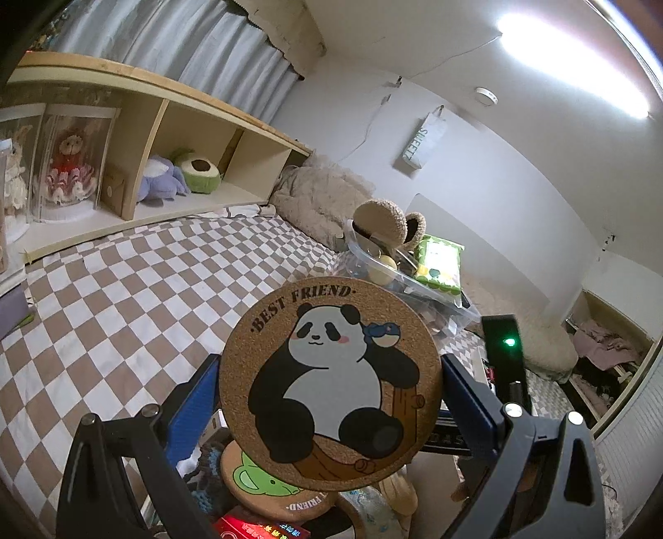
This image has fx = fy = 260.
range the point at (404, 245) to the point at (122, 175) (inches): 23.5
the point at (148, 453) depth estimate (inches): 1.8
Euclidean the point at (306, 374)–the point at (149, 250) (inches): 17.9
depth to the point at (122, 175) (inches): 13.1
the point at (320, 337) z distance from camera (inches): 3.9
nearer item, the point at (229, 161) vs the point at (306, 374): point at (306, 374)
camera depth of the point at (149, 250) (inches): 15.3
